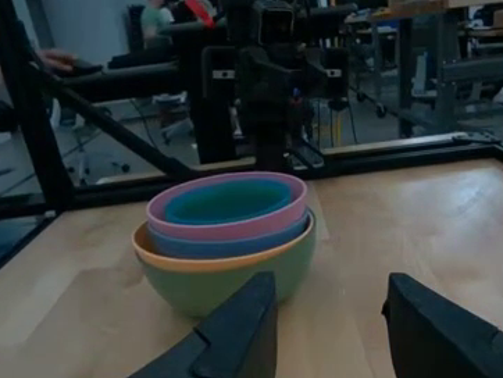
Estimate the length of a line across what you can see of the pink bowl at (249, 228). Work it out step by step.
Physical size ≈ 14.8 cm
Edges: (147, 206), (306, 206)
Apparent size = 306 − 147 = 159 px
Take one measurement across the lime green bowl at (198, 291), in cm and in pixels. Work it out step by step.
Physical size ≈ 13.8 cm
Edges: (157, 290), (312, 253)
Apparent size = √((312 − 157)² + (290 − 253)²) = 159 px
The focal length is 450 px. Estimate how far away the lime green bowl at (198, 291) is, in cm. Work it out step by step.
Depth = focal length × physical size ÷ apparent size = 450 × 13.8 ÷ 159 = 39.1 cm
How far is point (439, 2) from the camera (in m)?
2.201
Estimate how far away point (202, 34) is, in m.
1.001
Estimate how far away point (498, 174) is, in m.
0.676
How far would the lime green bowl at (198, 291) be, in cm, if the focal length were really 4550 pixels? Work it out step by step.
Depth = focal length × physical size ÷ apparent size = 4550 × 13.8 ÷ 159 = 394.9 cm
